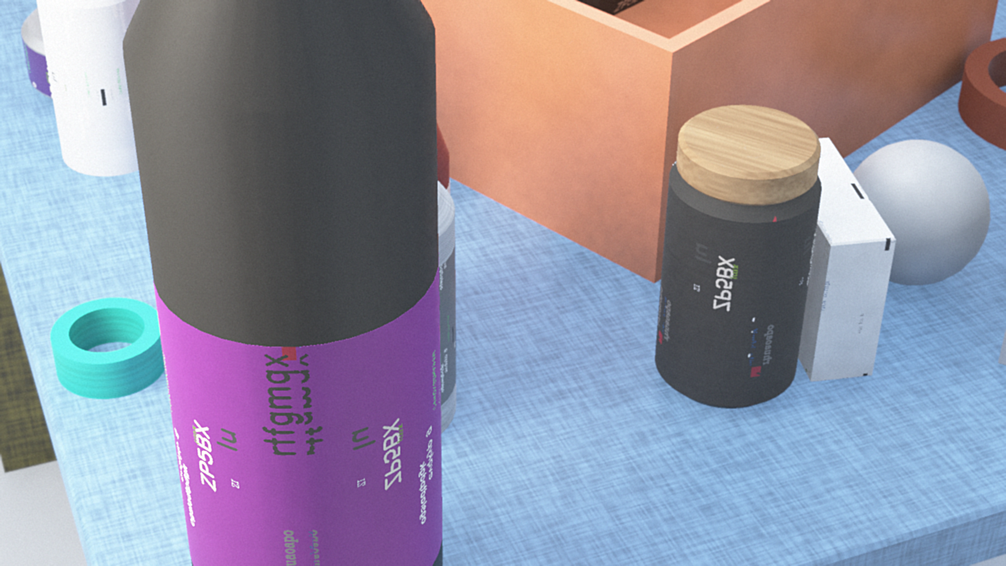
depth diff the point at [875, 34] - the point at [177, 346]:
338 mm.
real distance the point at [398, 18] to the point at [875, 34]:
444 mm.
depth of the jar at pixel [737, 255]:
654 mm.
the point at [825, 119] compared to the point at [445, 295], nearer:
The point at [445, 295].
